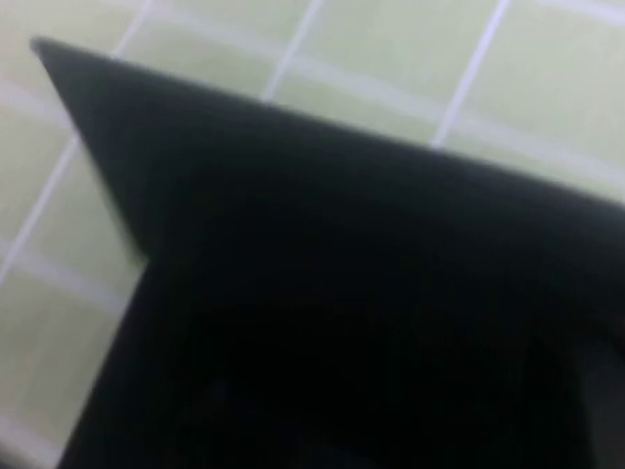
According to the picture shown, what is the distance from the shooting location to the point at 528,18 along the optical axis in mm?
243

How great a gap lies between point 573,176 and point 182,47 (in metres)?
0.126

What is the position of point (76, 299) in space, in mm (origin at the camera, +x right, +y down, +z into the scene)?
(-71, 19, 248)

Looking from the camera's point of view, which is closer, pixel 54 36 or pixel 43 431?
pixel 43 431

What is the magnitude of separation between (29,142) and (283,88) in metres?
0.086

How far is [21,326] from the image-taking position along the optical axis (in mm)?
249

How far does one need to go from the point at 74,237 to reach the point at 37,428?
0.057 meters

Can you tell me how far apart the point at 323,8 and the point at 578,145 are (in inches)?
3.43

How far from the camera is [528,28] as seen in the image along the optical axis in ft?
0.794

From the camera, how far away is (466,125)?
0.237 metres

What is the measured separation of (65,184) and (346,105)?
0.092m

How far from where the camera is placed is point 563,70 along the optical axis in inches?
9.30

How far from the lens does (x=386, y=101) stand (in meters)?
0.245

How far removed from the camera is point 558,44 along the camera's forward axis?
23.9cm

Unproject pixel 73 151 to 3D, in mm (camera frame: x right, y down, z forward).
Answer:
(-76, -26, 263)

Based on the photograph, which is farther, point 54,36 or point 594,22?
point 54,36

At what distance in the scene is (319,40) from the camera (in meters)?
0.255

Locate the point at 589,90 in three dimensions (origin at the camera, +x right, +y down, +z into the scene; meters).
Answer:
(0.076, -0.040, 0.233)

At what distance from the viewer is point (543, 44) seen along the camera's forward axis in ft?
0.787

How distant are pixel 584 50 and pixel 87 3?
0.523ft
